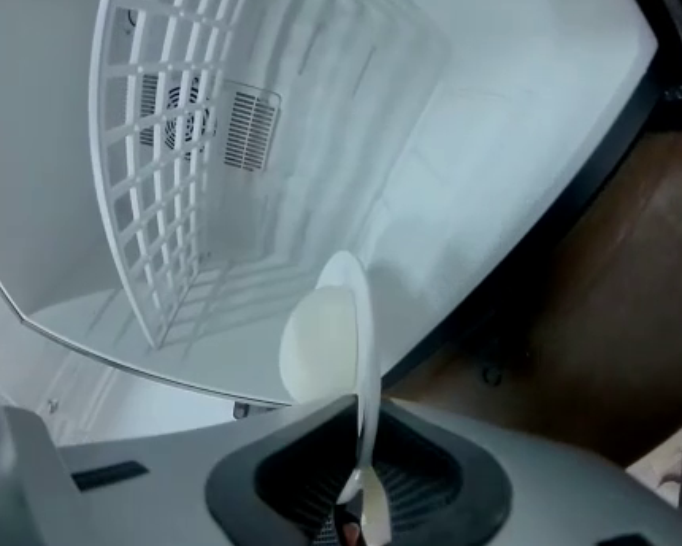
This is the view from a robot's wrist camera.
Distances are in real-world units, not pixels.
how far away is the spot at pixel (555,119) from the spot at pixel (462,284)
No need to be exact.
Best guess: 10 centimetres.
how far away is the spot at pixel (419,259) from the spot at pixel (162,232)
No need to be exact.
Best guess: 22 centimetres.
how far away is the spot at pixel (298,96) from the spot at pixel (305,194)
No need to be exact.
Best guess: 12 centimetres.
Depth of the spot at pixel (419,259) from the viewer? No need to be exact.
About 17 centimetres.
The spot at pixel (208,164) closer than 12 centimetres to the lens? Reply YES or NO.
NO
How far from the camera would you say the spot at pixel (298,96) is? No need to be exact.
The spot at pixel (298,96) sits about 23 centimetres away.
